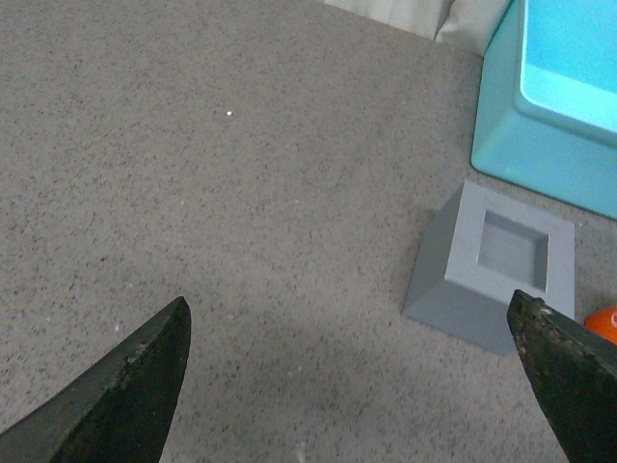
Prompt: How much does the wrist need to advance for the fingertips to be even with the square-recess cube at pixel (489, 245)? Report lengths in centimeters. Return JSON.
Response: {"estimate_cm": 16.2}

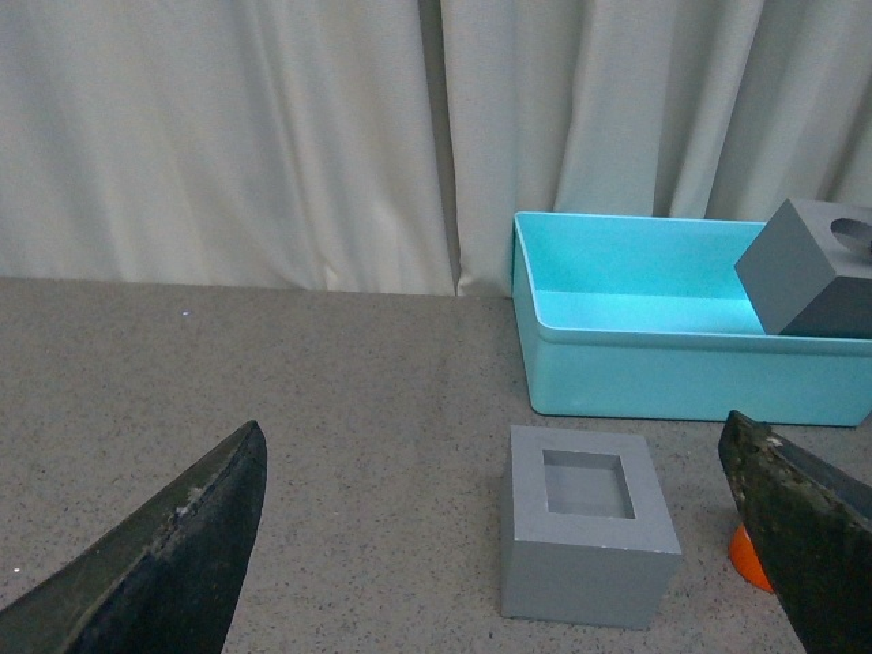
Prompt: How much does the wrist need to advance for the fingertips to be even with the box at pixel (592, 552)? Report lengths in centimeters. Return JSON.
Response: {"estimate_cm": 11.7}

